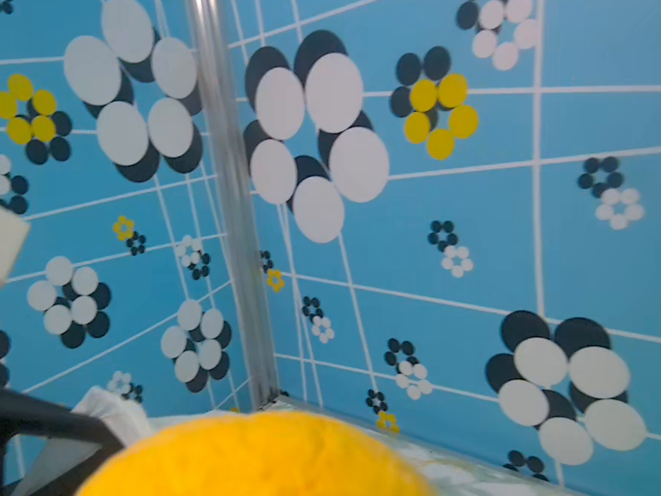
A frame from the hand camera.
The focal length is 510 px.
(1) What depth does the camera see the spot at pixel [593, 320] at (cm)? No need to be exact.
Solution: Roughly 57 cm
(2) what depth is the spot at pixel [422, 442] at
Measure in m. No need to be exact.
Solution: Roughly 0.72 m
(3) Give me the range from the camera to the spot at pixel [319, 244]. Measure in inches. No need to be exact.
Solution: Roughly 30 in
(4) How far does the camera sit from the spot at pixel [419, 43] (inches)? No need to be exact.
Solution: Roughly 24 in
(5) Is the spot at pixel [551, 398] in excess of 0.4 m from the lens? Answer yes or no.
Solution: Yes
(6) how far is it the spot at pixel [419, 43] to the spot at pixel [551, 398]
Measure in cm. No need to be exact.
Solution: Roughly 41 cm
